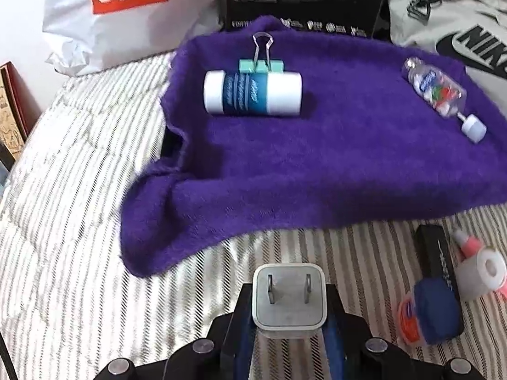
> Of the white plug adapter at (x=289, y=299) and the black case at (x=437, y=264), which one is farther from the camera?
The black case is deeper.
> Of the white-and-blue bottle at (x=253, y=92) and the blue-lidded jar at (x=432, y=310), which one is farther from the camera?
The white-and-blue bottle is deeper.
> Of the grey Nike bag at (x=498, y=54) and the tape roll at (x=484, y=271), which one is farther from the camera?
The grey Nike bag is deeper.
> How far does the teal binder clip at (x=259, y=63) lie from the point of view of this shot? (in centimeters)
Roughly 23.6 cm.
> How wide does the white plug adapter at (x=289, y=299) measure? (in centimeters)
It's about 2.6 cm across.
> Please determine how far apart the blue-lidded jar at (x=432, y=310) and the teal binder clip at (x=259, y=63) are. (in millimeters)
That's roughly 246 mm.
